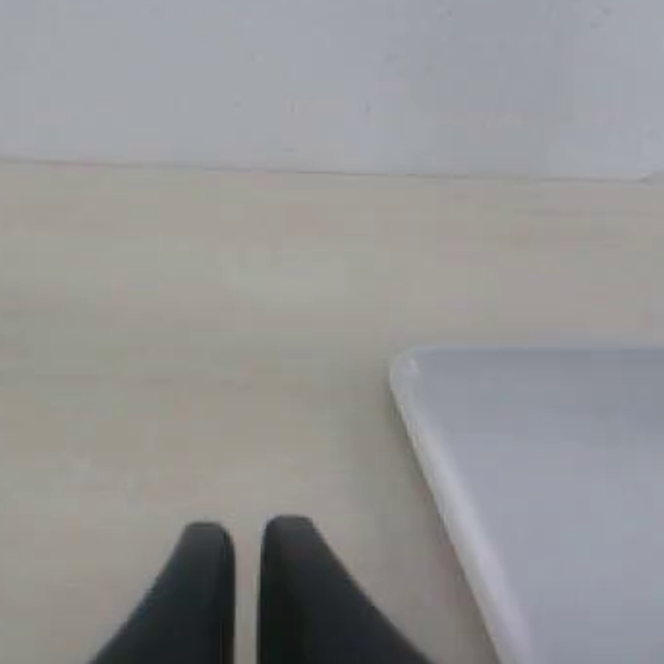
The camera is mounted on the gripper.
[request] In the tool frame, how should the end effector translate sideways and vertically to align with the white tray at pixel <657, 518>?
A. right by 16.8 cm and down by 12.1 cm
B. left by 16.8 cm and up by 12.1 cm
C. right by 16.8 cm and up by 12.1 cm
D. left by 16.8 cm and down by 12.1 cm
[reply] A
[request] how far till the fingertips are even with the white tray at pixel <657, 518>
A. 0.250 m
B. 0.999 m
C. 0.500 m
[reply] A
